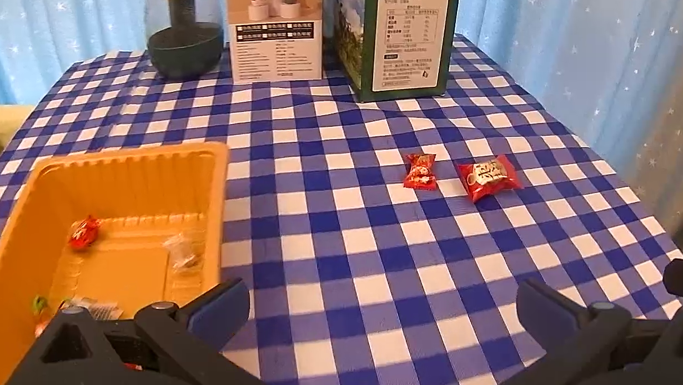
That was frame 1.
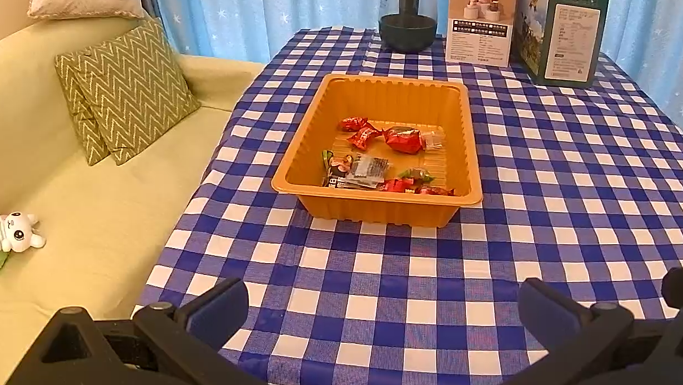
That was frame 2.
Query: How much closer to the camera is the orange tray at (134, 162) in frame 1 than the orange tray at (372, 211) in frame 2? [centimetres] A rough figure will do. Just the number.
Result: 11
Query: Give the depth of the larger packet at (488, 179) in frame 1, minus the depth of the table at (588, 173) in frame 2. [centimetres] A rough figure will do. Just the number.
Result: -12
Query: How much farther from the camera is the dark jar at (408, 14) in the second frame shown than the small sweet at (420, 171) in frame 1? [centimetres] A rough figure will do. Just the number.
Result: 40
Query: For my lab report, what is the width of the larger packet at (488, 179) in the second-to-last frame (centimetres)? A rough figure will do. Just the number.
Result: 4
